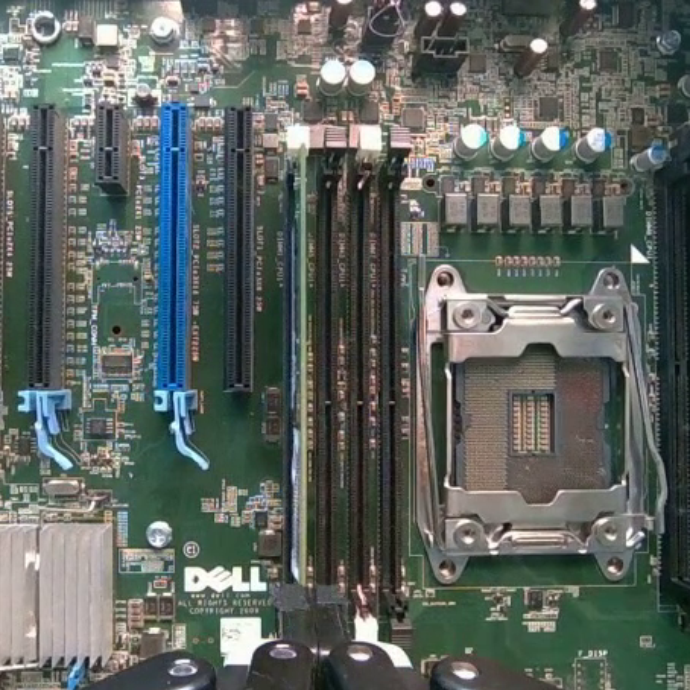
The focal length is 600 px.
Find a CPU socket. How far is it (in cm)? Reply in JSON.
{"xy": [534, 426], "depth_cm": 19.6}
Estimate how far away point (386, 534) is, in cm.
19.1
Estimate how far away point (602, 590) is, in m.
0.196
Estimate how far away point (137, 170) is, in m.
0.196
